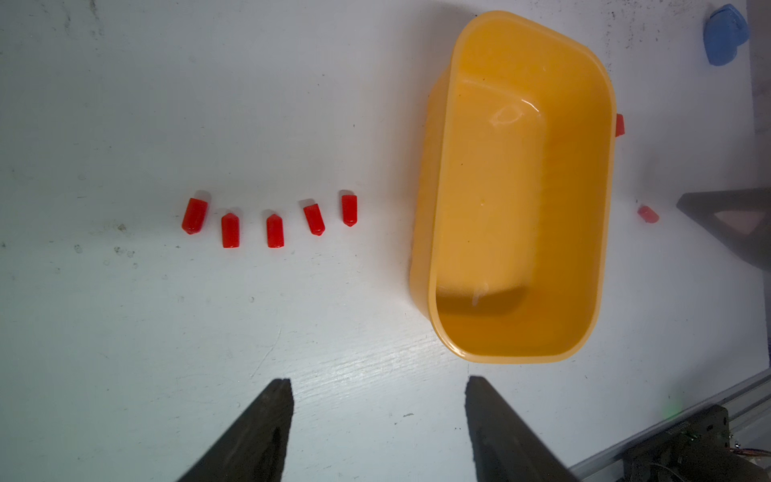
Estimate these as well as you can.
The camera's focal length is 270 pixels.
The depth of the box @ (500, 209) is twenty-seven centimetres.
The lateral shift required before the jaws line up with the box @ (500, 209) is twelve centimetres right.
